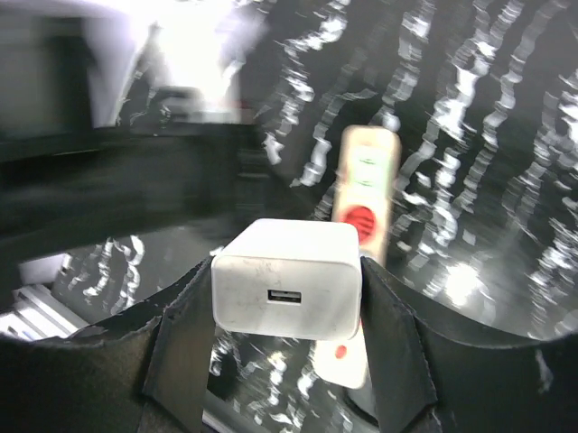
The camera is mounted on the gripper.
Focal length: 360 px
How wide does the hand have to open to take the plug seen at 287,275? -> About 0.052 meters.
